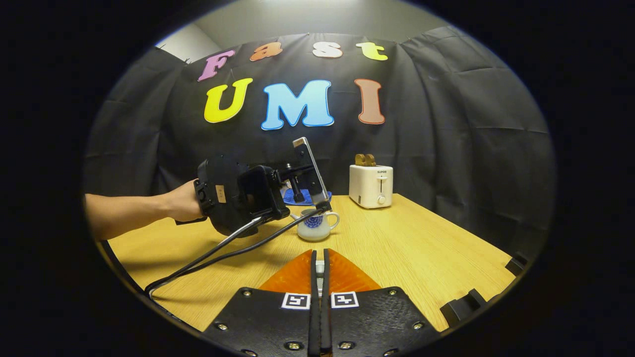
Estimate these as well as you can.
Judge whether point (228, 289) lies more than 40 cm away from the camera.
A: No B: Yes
A

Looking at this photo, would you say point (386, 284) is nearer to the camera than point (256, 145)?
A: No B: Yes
B

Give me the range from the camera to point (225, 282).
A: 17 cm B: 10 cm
A

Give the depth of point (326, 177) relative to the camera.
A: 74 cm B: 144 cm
A

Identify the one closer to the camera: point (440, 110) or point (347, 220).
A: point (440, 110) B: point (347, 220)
B

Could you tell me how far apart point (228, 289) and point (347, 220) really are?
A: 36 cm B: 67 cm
A

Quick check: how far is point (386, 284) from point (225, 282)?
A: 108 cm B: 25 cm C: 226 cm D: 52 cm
B

